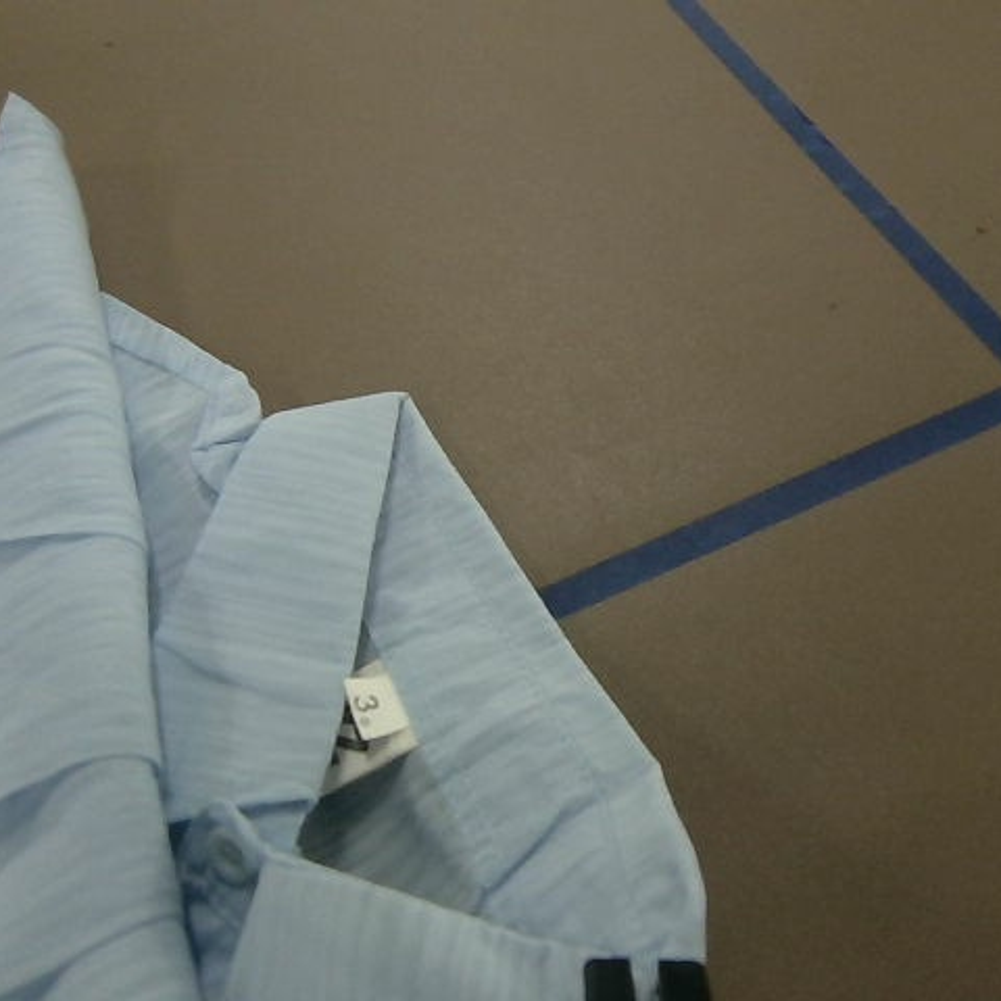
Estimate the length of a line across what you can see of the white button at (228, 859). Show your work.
Physical span ≈ 1.2 cm
Endpoints: (214, 830), (240, 883)
Span in the image = √((240 - 214)² + (883 - 830)²) = 59 px
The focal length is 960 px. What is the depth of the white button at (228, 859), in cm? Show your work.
Distance from the camera = focal length × physical span / span in the image = 960 × 1.2 / 59 = 19.5 cm
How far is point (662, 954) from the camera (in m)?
0.177
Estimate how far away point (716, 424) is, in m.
0.264
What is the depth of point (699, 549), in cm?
24.4
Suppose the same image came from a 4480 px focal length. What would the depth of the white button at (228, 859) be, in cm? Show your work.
Distance from the camera = focal length × physical span / span in the image = 4480 × 1.2 / 59 = 91.1 cm
